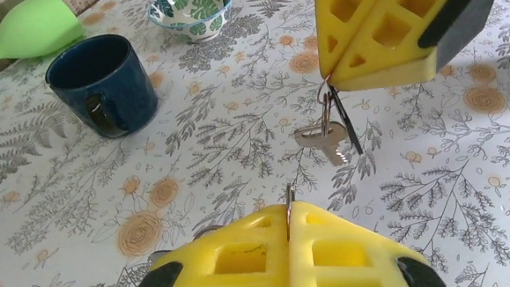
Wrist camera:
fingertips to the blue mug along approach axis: 9.1 inches
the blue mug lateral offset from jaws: Left: 7.0 inches
